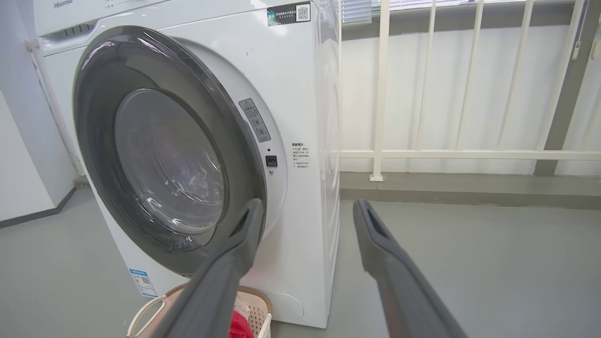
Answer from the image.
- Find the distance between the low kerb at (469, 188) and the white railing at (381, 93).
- They're about 65.5 cm apart.
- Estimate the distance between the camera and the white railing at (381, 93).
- It's about 114.2 cm away.
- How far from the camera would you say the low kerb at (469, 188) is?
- The depth is 115.4 cm.
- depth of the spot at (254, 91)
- I'd estimate 40.0 cm.
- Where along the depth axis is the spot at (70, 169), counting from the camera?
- 169.6 cm from the camera.
